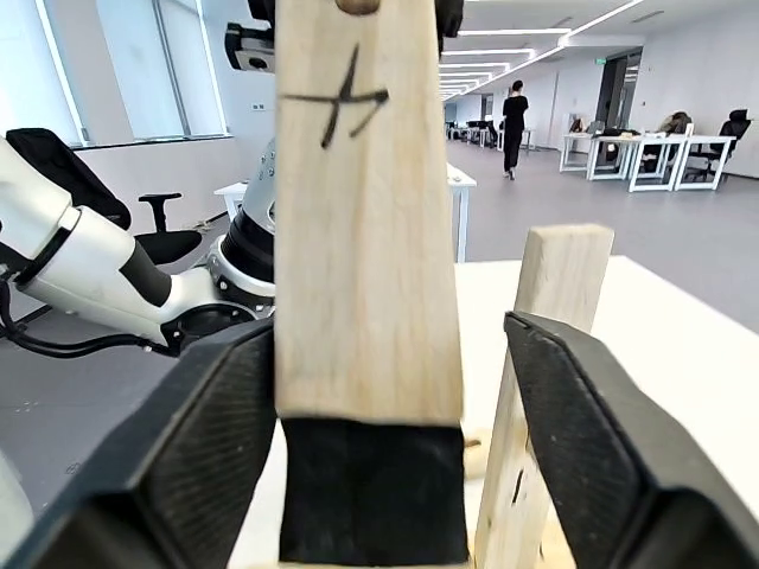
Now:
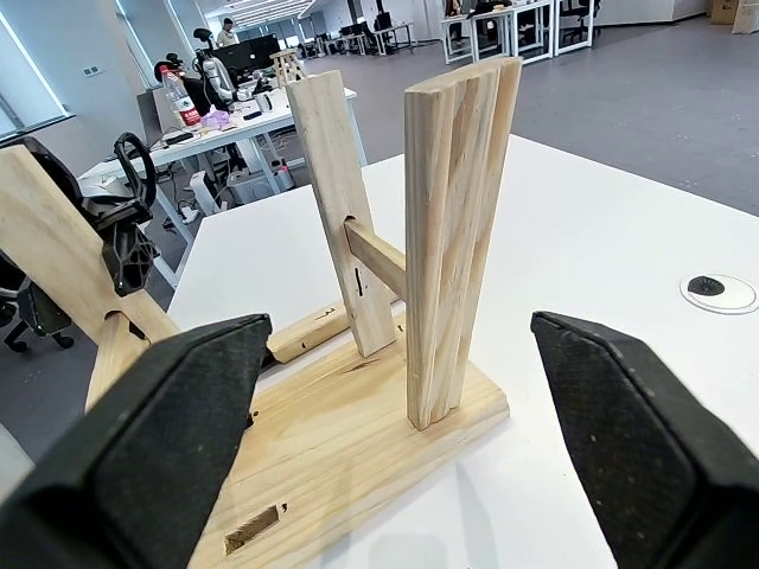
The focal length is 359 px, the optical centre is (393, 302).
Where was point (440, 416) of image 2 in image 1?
out of view
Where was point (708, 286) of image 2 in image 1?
out of view
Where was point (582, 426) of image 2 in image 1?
on the gripper
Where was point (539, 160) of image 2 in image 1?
[696, 322]
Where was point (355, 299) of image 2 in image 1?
[503, 506]
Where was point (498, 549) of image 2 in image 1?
out of view
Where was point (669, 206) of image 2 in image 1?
out of view
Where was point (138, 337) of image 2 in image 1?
hidden
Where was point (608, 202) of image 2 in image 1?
out of view
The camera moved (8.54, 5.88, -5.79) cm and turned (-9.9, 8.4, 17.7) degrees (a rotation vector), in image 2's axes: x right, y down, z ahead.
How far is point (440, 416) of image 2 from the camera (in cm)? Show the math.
In image 1: out of view, so can't triangulate
Estimated depth ≈ 25.1 cm
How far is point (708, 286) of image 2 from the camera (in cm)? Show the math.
In image 1: out of view, so can't triangulate
Estimated depth ≈ 32.9 cm
